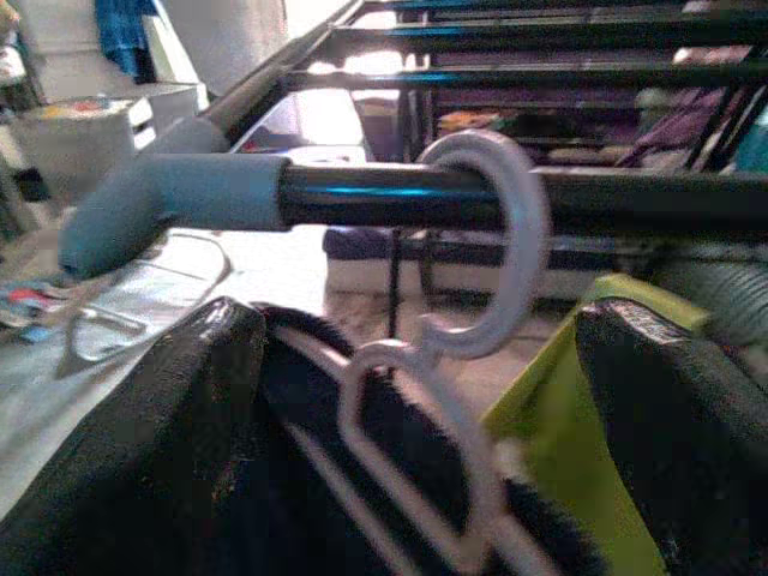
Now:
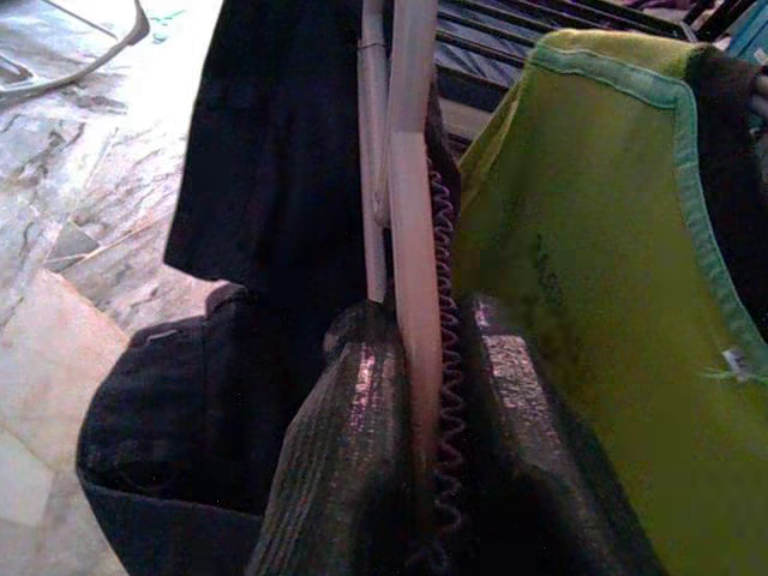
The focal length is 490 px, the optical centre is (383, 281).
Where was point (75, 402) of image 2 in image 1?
out of view
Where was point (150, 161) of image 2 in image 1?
hidden
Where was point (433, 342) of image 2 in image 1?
moved
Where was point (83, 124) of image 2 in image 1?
hidden
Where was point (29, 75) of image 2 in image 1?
[146, 326]
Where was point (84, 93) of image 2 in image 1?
hidden
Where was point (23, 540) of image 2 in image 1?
out of view
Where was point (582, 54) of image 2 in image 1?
moved
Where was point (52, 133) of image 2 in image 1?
hidden
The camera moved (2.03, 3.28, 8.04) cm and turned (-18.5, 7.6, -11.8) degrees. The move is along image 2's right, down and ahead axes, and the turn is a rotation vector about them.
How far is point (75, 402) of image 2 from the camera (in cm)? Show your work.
Match in image 1: out of view, so can't triangulate
Estimated depth ≈ 74.7 cm
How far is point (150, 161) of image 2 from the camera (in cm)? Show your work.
Match in image 1: hidden, so can't triangulate
Estimated depth ≈ 111.1 cm
